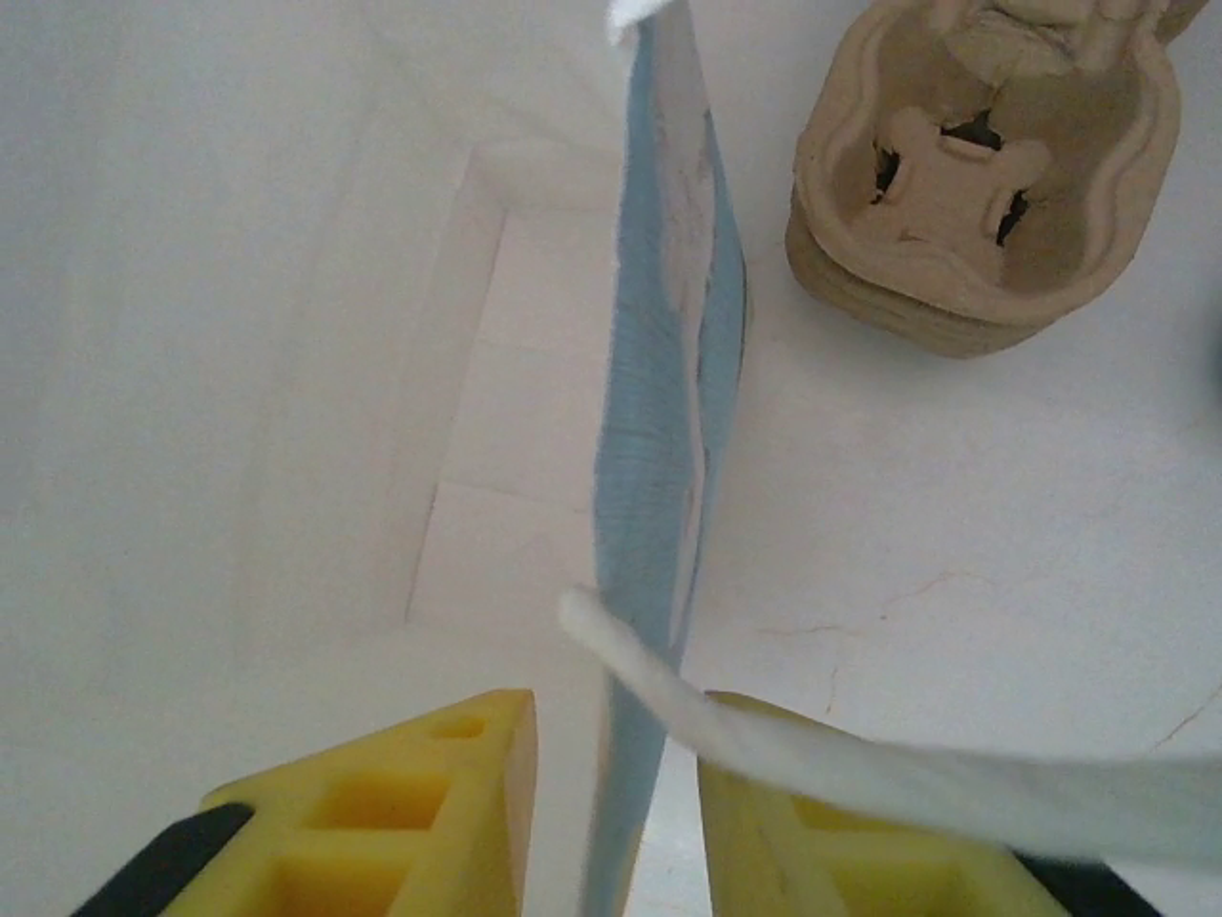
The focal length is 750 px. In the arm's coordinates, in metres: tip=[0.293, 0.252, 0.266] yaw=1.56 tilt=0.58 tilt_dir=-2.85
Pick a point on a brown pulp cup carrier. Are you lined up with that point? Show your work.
Brown pulp cup carrier: at (984, 165)
Going straight down, the gripper lands at: (721, 578)
Offset right in the picture ≈ 0.100 m
Offset up in the picture ≈ 0.157 m
Picture right, in the arm's axes = (cos(yaw), sin(yaw)) = (cos(1.56), sin(1.56)) = (0.011, 1.000)
Picture up, in the arm's axes = (-sin(yaw), cos(yaw)) = (-1.000, 0.011)
Move = offset right × picture right + offset up × picture up = 0.100 × (0.011, 1.000) + 0.157 × (-1.000, 0.011) = (-0.156, 0.102) m
New position = tip + move = (0.293, 0.252) + (-0.156, 0.102) = (0.137, 0.354) m
Distance to move = √((-0.156)² + 0.102²) = 0.186 m
Lined up (within 0.02 m)? 0.186 ≥ 0.02, so no
